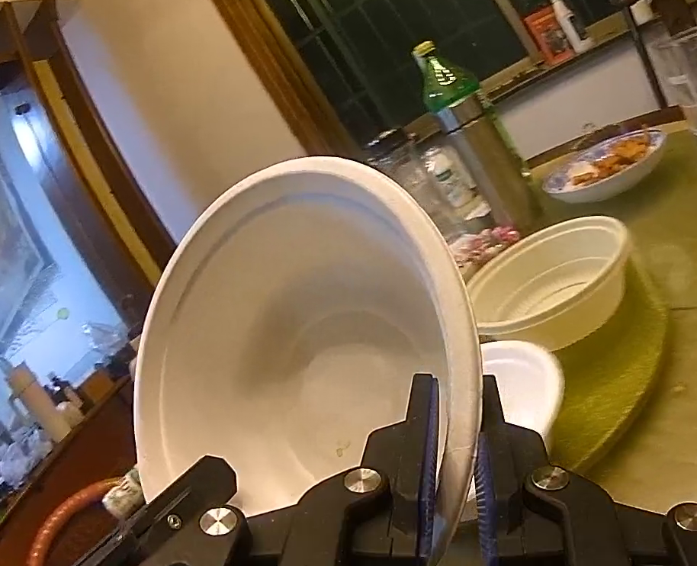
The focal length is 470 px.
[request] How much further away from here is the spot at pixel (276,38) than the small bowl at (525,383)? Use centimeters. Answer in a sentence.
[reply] In this image, the spot at pixel (276,38) is behind the small bowl at (525,383) by roughly 153 cm.
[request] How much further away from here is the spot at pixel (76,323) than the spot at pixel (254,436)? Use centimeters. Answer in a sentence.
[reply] In this image, the spot at pixel (76,323) is behind the spot at pixel (254,436) by roughly 137 cm.
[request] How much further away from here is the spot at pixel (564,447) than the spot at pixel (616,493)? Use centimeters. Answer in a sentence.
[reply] In this image, the spot at pixel (564,447) is behind the spot at pixel (616,493) by roughly 4 cm.
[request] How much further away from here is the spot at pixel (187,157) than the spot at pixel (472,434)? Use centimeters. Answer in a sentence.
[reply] In this image, the spot at pixel (187,157) is behind the spot at pixel (472,434) by roughly 189 cm.
